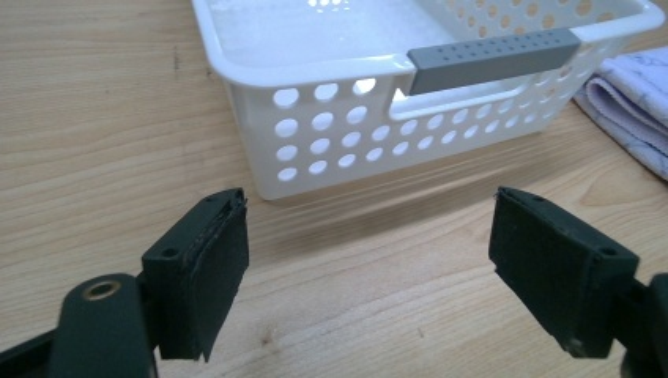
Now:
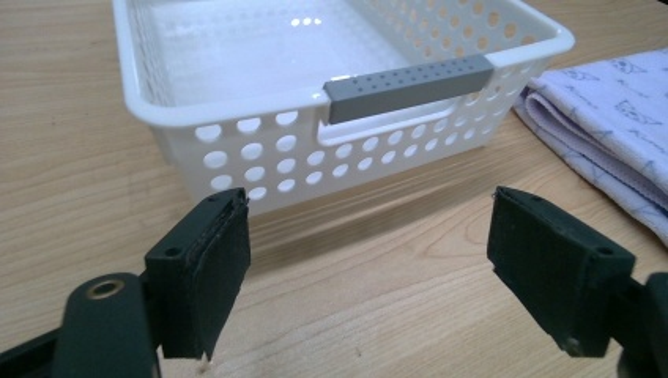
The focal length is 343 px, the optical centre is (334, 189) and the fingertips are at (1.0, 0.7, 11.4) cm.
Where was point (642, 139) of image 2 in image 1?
out of view
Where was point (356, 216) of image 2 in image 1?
[412, 197]
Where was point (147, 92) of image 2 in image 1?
[222, 53]
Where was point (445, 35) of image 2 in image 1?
[504, 14]
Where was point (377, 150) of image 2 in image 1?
[440, 128]
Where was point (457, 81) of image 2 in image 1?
[541, 55]
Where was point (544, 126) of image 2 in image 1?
[605, 114]
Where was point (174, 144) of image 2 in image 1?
[250, 107]
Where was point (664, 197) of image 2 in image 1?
out of view
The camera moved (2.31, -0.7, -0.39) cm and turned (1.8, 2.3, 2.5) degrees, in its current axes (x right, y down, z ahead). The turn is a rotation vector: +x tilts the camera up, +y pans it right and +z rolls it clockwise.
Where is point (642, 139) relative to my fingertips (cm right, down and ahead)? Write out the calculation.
In image 1: out of view, so can't triangulate
Estimated depth ≈ 21.0 cm
Right of the camera = (x − centre x) × depth ÷ focal length = (642 − 334) × 21.0 ÷ 343 = 18.9 cm
Down from the camera = (y − centre y) × depth ÷ focal length = (139 − 189) × 21.0 ÷ 343 = -3.1 cm
From the fingertips = (right, down, depth) − fingertips = (18.9, -3.1, 21.0) − (1.0, 0.7, 11.4) = (17.9, -3.8, 9.6) cm
Would the fingertips close on that exact spot? no
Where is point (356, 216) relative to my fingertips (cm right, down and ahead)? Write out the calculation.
In image 1: (412, 197)
Lens distortion: small
Without the rotation = (412, 197) rotated by (-1.8, -2.3, -2.5) degrees = (398, 205)
Parallax in x = 398 − 356 = 42 px
Pixels from centre = 398 − 334 = 64 px
Depth = (focal length × move right − pixels from centre × move ahead) ÷ parallax = (343 × 2.31 − 64 × (-0.39)) ÷ 42 = (792.33 − (-24.96)) ÷ 42 = 817.29 ÷ 42 = 19.5 cm
Right of the camera = (x − centre x) × depth ÷ focal length = (356 − 334) × 19.5 ÷ 343 = 1.3 cm
Down from the camera = (y − centre y) × depth ÷ focal length = (216 − 189) × 19.5 ÷ 343 = 1.5 cm
From the fingertips = (right, down, depth) − fingertips = (1.3, 1.5, 19.5) − (1.0, 0.7, 11.4) = (0.3, 0.8, 8.1) cm
Would the fingertips close on that exact spot? no
